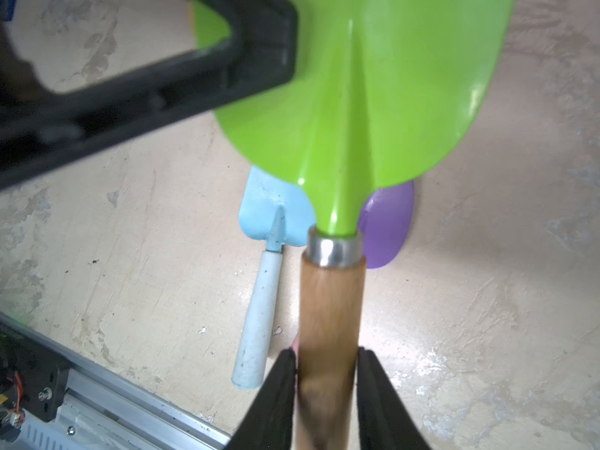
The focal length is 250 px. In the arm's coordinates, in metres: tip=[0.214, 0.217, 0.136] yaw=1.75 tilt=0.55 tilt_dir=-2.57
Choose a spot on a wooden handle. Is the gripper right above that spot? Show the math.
Wooden handle: pixel (331, 288)
Going straight down, the gripper lands at: (326, 367)
Offset right in the picture ≈ 0.005 m
Offset up in the picture ≈ 0.031 m
Picture right, in the arm's axes = (cos(yaw), sin(yaw)) = (cos(1.75), sin(1.75)) = (-0.178, 0.984)
Picture up, in the arm's axes = (-sin(yaw), cos(yaw)) = (-0.984, -0.178)
Move = offset right · picture right + offset up · picture up = 0.005 · (-0.178, 0.984) + 0.031 · (-0.984, -0.178) = (-0.031, -0.001) m
New position = tip + move = (0.214, 0.217) + (-0.031, -0.001) = (0.183, 0.216) m
Distance to move = √((-0.031)² + (-0.001)²) = 0.031 m
Lined up (within 0.02 m)? 0.031 ≥ 0.02, so no
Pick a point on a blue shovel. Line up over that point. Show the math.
Blue shovel: pixel (276, 214)
Going straight down, the gripper lands at: (326, 367)
Offset right in the picture ≈ -0.076 m
Offset up in the picture ≈ 0.063 m
Picture right, in the arm's axes = (cos(yaw), sin(yaw)) = (cos(1.75), sin(1.75)) = (-0.178, 0.984)
Picture up, in the arm's axes = (-sin(yaw), cos(yaw)) = (-0.984, -0.178)
Move = offset right · picture right + offset up · picture up = -0.076 · (-0.178, 0.984) + 0.063 · (-0.984, -0.178) = (-0.048, -0.086) m
New position = tip + move = (0.214, 0.217) + (-0.048, -0.086) = (0.166, 0.131) m
Distance to move = √((-0.048)² + (-0.086)²) = 0.098 m
Lined up already (within 0.02 m)? 0.098 ≥ 0.02, so no
